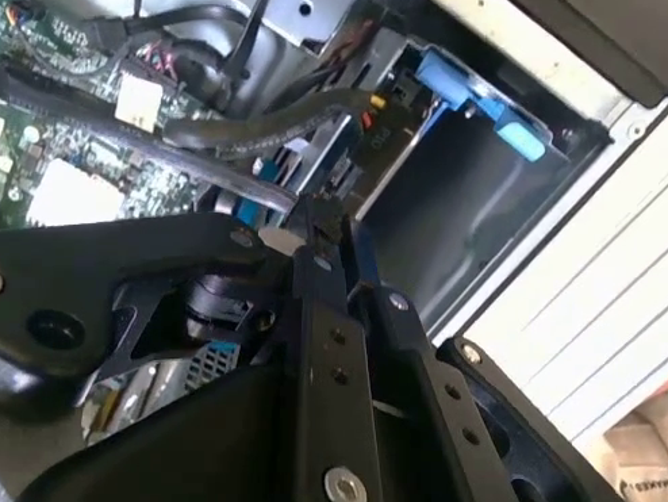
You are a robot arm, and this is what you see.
Report the depth value at the point at 498,117. No need to be exact. Use a full sentence.
The point at 498,117 is at a depth of 7in.

Figure out whether the point at 434,69 or the point at 275,470 is nearer the camera. Use a full sentence.
When the point at 275,470 and the point at 434,69 are compared by distance to the camera, the closer is the point at 275,470.

Estimate the camera's range to the point at 628,218. No need to be exact. Use a full sentence.
The z-distance from the camera to the point at 628,218 is 14in.

How much farther than the point at 11,215 is the point at 545,294 from the camera? No need to be exact. Use a full sentence.
Depth-wise, the point at 545,294 exceeds the point at 11,215 by 3in.

Tell me the distance from the viewpoint to the point at 202,88. No need to be exact. Use a full sentence.
The distance between the camera and the point at 202,88 comes out to 12in.

Give me the direct distance from the point at 545,294 to the point at 11,215. No need to be exact. Use a full sentence.
Taking depth into account, the point at 545,294 and the point at 11,215 are 14in apart.

Say how far the point at 628,218 is from the point at 202,88. No need to be exact. Use a full sentence.
distance from the point at 628,218 to the point at 202,88 is roughly 11in

